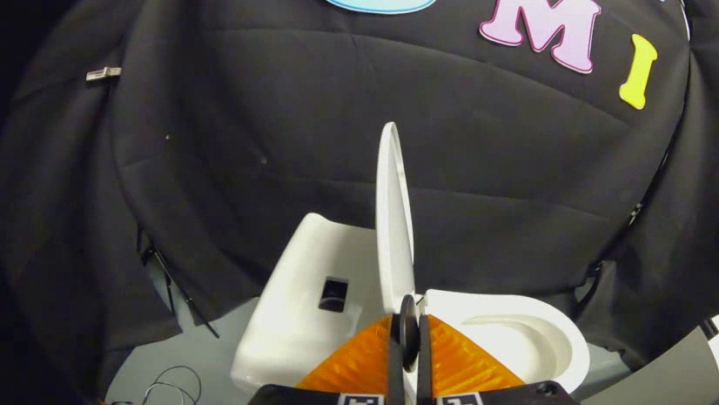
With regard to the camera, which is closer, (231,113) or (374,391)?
(374,391)

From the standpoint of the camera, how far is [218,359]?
797mm

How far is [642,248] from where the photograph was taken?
2.309ft

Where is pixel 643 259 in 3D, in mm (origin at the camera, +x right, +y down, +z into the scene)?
(1121, 266, 692)

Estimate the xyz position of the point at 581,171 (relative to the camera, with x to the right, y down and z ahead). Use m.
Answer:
(0.679, -0.118, 0.684)

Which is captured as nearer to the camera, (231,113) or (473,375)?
(473,375)

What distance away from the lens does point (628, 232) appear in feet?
2.568

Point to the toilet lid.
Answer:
(393, 218)

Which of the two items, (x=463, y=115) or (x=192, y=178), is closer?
(x=463, y=115)

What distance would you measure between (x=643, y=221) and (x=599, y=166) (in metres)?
0.427

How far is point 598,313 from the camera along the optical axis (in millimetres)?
857

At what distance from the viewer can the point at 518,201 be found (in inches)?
29.32

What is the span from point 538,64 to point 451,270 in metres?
0.766

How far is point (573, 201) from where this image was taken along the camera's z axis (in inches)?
29.16

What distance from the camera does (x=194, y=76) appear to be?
55.6 centimetres

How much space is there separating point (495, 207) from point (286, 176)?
1.920 feet

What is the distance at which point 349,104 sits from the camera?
61.4cm

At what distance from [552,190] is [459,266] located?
1.357 ft
